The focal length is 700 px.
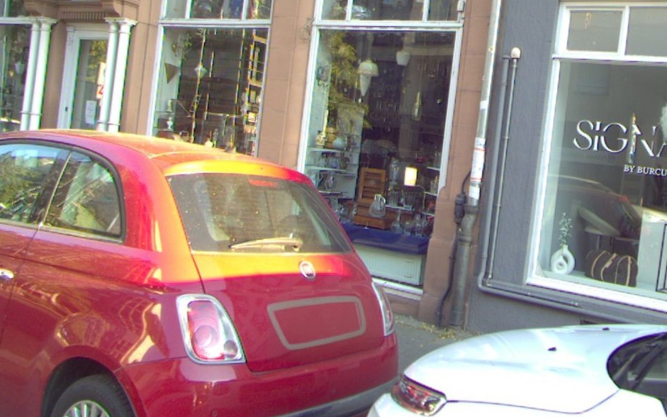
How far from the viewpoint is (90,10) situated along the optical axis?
31.9 feet

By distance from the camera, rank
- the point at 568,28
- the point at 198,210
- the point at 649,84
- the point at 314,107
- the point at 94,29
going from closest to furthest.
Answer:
1. the point at 198,210
2. the point at 568,28
3. the point at 314,107
4. the point at 649,84
5. the point at 94,29

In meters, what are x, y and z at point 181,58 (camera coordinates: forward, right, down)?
(9.72, -1.98, -1.94)

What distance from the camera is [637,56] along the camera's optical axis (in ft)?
18.4

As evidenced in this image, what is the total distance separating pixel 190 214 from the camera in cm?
306

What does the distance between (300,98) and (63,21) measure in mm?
4202

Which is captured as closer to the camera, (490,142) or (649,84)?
(490,142)

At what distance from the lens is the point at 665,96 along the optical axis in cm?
1004

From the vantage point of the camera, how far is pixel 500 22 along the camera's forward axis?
627cm

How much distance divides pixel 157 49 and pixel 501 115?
5.07 meters

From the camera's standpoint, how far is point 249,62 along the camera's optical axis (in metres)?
15.4

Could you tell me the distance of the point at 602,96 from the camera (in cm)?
784

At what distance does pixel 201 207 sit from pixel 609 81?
642 cm

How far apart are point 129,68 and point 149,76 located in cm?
26

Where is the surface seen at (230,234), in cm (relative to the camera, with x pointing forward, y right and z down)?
(352, -48, 12)

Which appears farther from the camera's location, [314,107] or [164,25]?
[164,25]

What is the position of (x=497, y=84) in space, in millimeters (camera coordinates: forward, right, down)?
(6342, 1526, -1109)

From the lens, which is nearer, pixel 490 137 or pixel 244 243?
pixel 244 243

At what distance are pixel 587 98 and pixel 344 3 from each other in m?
2.92

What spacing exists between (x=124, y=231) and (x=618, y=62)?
4108 mm

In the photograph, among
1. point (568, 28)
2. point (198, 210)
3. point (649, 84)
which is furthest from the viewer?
point (649, 84)

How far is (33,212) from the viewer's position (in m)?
3.51

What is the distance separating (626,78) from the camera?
28.1 feet
